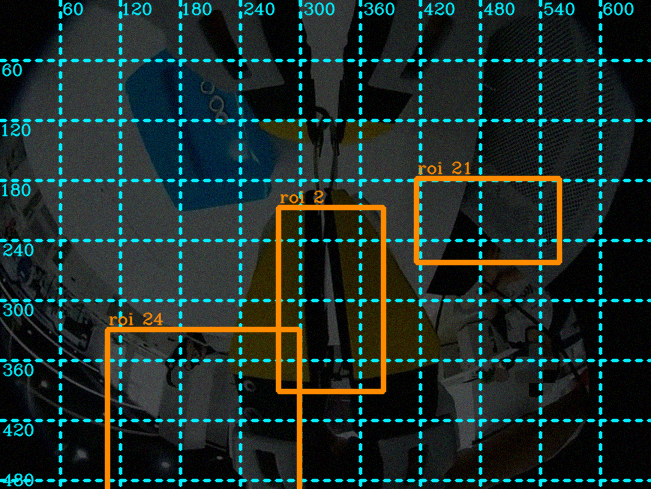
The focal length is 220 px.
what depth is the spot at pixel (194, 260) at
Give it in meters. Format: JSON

{"estimate_m": 0.362}

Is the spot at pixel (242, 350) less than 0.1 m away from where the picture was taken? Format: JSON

{"estimate": true}

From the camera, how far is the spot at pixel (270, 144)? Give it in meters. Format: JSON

{"estimate_m": 0.202}

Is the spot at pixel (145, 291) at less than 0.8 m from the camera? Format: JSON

{"estimate": true}

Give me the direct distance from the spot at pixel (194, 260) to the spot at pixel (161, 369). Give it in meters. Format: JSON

{"estimate_m": 4.780}

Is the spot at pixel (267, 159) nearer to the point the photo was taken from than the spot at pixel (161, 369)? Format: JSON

{"estimate": true}

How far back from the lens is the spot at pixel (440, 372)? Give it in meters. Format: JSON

{"estimate_m": 2.926}

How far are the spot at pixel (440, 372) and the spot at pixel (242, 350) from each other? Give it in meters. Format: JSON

{"estimate_m": 4.313}

